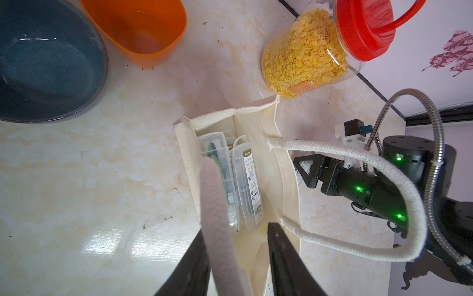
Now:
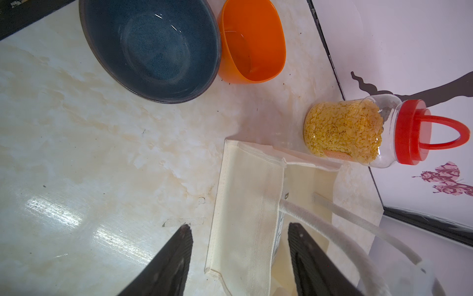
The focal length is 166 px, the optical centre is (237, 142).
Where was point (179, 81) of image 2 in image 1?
[90, 91]
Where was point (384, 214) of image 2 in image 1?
[407, 125]
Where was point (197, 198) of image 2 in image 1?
[168, 191]
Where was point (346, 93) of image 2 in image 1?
hidden
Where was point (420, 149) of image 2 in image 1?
[380, 35]
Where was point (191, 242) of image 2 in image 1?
on the gripper
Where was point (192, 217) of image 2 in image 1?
[171, 210]
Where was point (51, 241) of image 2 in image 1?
[41, 277]
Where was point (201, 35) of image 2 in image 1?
[81, 34]
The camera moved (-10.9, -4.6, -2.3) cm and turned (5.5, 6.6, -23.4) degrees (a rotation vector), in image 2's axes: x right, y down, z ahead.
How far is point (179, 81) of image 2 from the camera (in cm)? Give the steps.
Same point in image 1: (90, 91)
Lens distortion: small
With the camera's turn undone = (90, 91) rotated by (-5.5, -6.6, 23.4) degrees = (93, 42)
Disparity in x = 93 - 179 = -86 px
Pixels from centre = 93 - 237 = -144 px
Depth = (focal length * move right - pixels from centre * move ahead) / disparity = (166 * (-10.9) - (-144) * (-2.3)) / (-86) = (-1809.4 - 331.2) / (-86) = -2140.6 / (-86) = 24.9 cm
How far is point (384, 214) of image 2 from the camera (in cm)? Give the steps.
Same point in image 1: (407, 125)
Lens distortion: small
With the camera's turn undone = (407, 125) rotated by (-5.5, -6.6, 23.4) degrees = (365, 201)
Disparity in x = 365 - 384 = -19 px
Pixels from centre = 365 - 237 = 128 px
Depth = (focal length * move right - pixels from centre * move ahead) / disparity = (166 * (-10.9) - 128 * (-2.3)) / (-19) = (-1809.4 - (-294.4)) / (-19) = -1515 / (-19) = 79.7 cm
